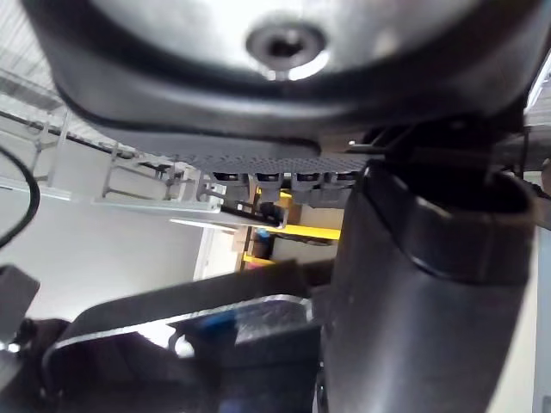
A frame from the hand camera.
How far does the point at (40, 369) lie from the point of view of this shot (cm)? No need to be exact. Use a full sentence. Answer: The depth at the point at (40, 369) is 17 cm.
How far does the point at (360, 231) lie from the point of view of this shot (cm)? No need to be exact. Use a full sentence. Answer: The distance from the camera to the point at (360, 231) is 6 cm.
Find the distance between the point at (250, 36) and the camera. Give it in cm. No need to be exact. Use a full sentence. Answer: The range from the camera to the point at (250, 36) is 4 cm.
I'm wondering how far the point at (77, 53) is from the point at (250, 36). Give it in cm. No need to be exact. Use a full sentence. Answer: The point at (77, 53) lies at a distance from the point at (250, 36) of about 3 cm.
